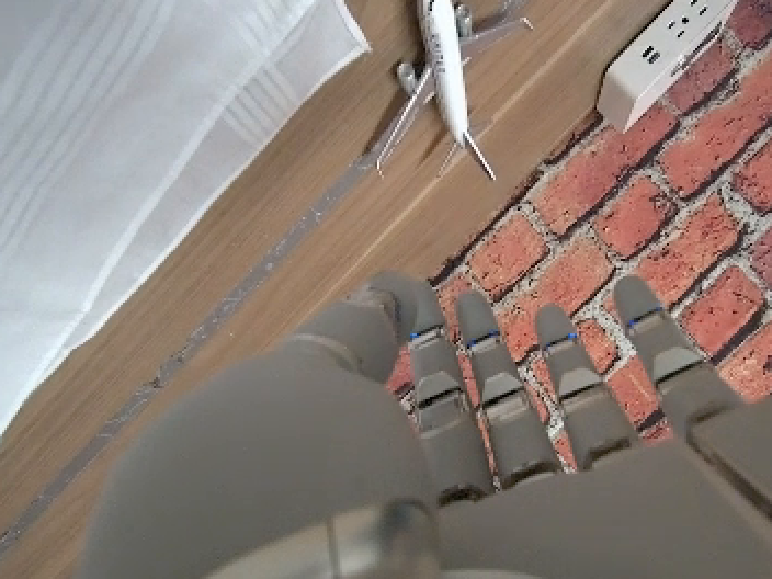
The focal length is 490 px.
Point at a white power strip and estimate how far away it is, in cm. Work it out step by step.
Position in the image: (659, 55)
Edges: (645, 31), (685, 69)
Span in pixels = √((685 - 645)² + (69 - 31)²) = 55 px
Physical span ≈ 5.5 cm
Depth = focal length · physical span / span in pixels = 490 · 5.5 / 55 = 49.0 cm
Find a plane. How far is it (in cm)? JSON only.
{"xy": [455, 42], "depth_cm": 25.3}
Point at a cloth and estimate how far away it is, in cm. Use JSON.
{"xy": [36, 93], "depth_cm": 15.3}
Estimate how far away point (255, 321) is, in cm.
36.1
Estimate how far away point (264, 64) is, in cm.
20.1
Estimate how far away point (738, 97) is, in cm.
56.2
